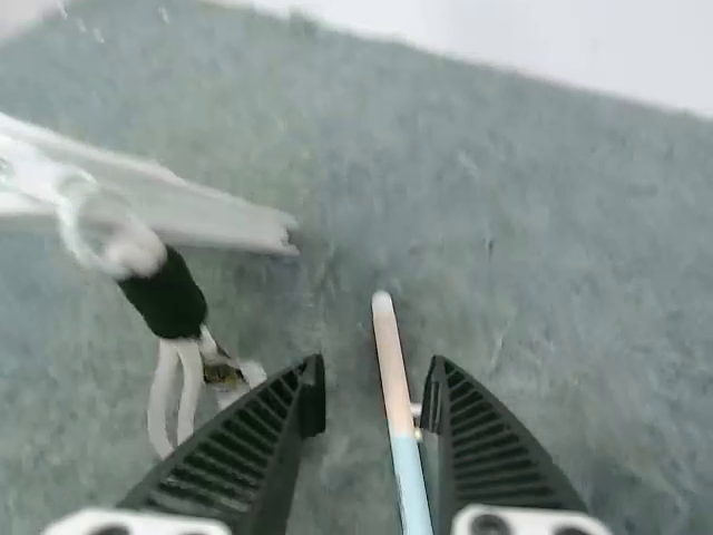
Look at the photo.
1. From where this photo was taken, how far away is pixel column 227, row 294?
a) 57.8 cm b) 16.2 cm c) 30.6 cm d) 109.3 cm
c
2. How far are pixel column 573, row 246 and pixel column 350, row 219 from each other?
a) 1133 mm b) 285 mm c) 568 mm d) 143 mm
d
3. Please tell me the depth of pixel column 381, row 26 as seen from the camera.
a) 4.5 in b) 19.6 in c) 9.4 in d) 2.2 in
b
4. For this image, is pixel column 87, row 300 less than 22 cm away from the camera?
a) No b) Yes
a
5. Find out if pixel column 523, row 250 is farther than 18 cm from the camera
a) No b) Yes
b
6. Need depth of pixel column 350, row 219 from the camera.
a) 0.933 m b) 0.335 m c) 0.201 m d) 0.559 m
b
